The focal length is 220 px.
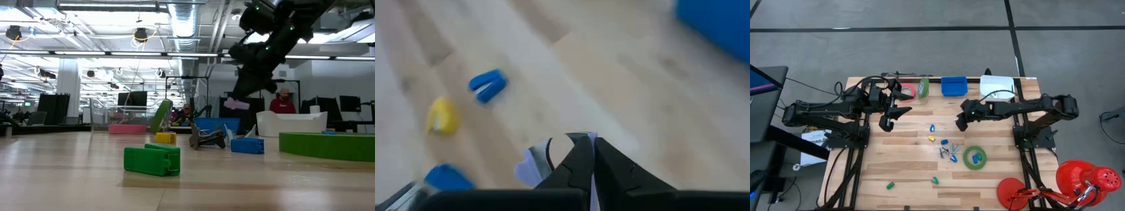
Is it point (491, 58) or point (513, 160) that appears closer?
point (513, 160)

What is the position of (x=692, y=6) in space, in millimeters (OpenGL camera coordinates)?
(123, 93, -198)

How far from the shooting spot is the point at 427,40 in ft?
1.00

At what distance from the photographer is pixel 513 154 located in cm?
21.7

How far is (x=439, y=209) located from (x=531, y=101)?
0.20 m

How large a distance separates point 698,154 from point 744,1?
12.3cm

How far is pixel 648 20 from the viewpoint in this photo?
0.24 metres

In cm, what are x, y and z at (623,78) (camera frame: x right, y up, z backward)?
(6.3, 2.8, -22.1)

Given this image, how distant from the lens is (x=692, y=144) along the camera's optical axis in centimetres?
18.3

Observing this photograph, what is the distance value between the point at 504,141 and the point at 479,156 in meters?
0.03

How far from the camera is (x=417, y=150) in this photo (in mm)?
243

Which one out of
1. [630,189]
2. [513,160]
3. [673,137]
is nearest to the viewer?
[630,189]

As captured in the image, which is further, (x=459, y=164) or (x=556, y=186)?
(x=459, y=164)

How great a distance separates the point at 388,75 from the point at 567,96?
248 millimetres

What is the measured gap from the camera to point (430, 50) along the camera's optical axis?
0.30m

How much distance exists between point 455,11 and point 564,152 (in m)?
0.26

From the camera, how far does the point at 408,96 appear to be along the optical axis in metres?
0.28

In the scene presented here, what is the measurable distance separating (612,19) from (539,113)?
0.14 meters

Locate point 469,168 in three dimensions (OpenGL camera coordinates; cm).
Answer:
(-9.5, -6.4, -22.2)

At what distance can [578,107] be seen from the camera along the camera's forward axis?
0.22 meters

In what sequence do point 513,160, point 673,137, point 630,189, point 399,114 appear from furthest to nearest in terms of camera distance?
point 399,114
point 513,160
point 673,137
point 630,189

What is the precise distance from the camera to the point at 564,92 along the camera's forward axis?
0.23 m

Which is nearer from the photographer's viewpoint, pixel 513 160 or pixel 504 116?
pixel 513 160
